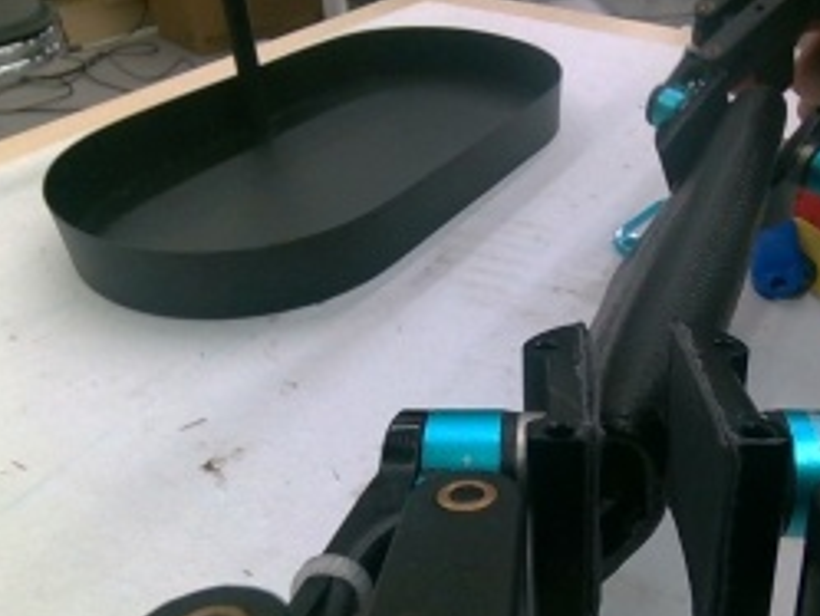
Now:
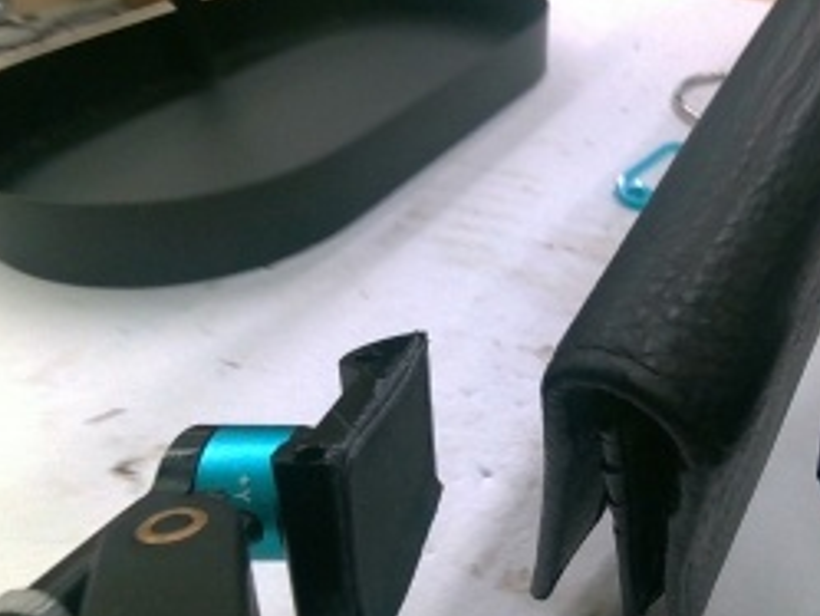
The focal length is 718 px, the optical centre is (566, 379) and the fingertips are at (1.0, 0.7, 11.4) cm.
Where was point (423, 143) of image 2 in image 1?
[453, 196]
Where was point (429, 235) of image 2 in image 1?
[454, 278]
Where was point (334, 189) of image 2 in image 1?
[378, 238]
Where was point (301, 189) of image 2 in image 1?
[350, 237]
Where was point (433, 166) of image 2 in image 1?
[460, 216]
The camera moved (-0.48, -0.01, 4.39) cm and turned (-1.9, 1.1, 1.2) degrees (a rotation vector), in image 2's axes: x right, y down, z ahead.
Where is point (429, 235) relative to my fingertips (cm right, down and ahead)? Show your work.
Match in image 1: (454, 278)
Lens distortion: small
With the camera's turn undone = (454, 278) rotated by (1.9, -1.1, -1.2) degrees = (437, 256)
Shift in y = 256 - 235 = 21 px
Pixels from centre = 256 - 379 = -123 px
Depth = (focal length * move down - pixels from centre * move ahead) / shift = (718 * (-0.01) - (-123) * 4.39) / 21 = (-7.18 - (-539.97)) / 21 = 532.79 / 21 = 25.4 cm
Right of the camera = (x - centre x) * depth / focal length = (429 - 566) * 25.4 / 718 = -4.8 cm
Down from the camera = (y - centre y) * depth / focal length = (235 - 379) * 25.4 / 718 = -5.1 cm
Offset = (right, down, depth) - fingertips = (-4.8, -5.1, 25.4) - (1.0, 0.7, 11.4) = (-5.8, -5.8, 14.0) cm
Would closing now pinch that exact spot? no
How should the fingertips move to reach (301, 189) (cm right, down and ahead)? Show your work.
Match in image 1: (350, 237)
Lens distortion: small
With the camera's turn undone = (350, 237) rotated by (1.9, -1.1, -1.2) degrees = (330, 216)
Shift in x = 330 - 301 = 29 px
Pixels from centre = 330 - 566 = -236 px
Depth = (focal length * move right - pixels from centre * move ahead) / shift = (718 * (-0.48) - (-236) * 4.39) / 29 = (-344.64 - (-1036.04)) / 29 = 691.4 / 29 = 23.8 cm
Right of the camera = (x - centre x) * depth / focal length = (301 - 566) * 23.8 / 718 = -8.8 cm
Down from the camera = (y - centre y) * depth / focal length = (189 - 379) * 23.8 / 718 = -6.3 cm
Offset = (right, down, depth) - fingertips = (-8.8, -6.3, 23.8) - (1.0, 0.7, 11.4) = (-9.8, -7.0, 12.4) cm
Would closing now pinch that exact spot? no
